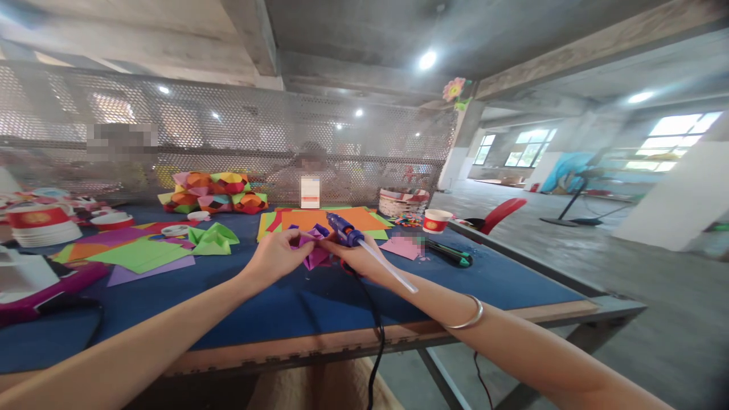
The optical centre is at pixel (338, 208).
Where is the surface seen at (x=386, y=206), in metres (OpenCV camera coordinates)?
(0.179, -0.008, 0.670)

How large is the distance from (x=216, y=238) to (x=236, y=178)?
28.3cm

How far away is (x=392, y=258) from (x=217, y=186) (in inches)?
22.38

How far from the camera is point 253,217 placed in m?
0.601

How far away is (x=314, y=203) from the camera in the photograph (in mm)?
683

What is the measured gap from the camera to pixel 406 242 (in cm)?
45.3

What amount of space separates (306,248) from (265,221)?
320mm

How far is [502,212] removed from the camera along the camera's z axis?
1093mm

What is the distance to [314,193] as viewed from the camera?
679 mm

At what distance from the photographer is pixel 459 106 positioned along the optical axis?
0.635m

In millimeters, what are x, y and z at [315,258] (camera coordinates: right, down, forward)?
(-37, 105, 283)

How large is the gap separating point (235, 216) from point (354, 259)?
1.644 feet

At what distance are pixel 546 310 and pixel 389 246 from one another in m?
0.260

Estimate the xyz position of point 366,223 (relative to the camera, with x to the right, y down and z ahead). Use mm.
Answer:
(85, 64, 556)

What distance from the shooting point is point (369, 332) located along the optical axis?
0.218 meters

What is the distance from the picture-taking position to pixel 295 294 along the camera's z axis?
10.63 inches

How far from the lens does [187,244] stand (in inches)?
15.74

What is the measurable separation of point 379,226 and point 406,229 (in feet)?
0.291
